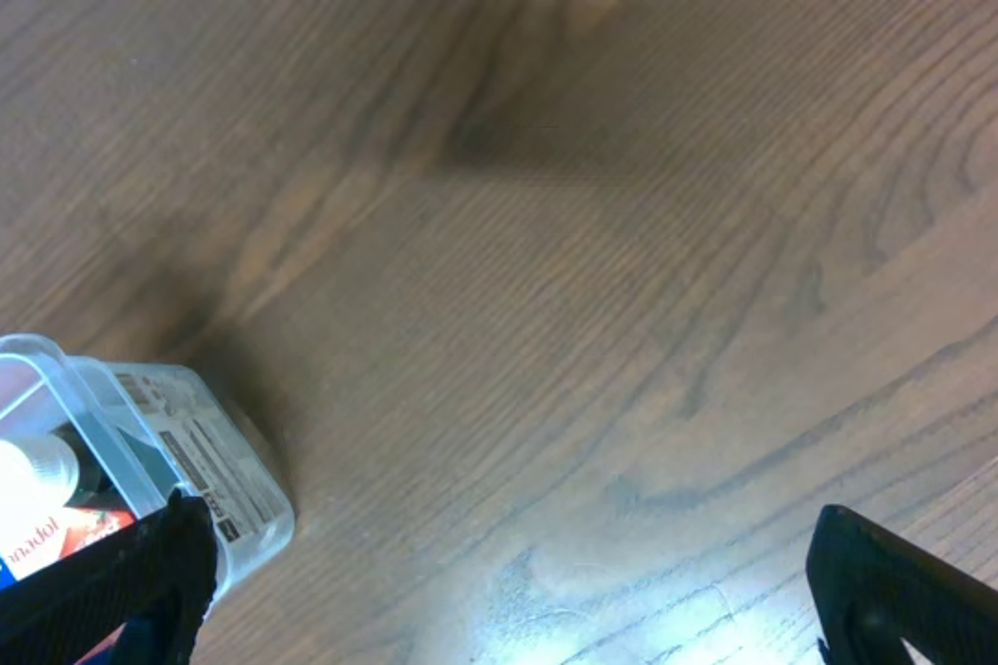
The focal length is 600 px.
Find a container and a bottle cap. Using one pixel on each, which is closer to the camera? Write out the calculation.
Container: at (149, 417), depth ≈ 24.6 cm
Bottle cap: at (17, 475), depth ≈ 19.9 cm
Comparison: 19.9 < 24.6
Answer: bottle cap
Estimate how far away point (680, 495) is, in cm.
28.2
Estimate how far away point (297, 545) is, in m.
0.303
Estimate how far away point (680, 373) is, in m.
0.283
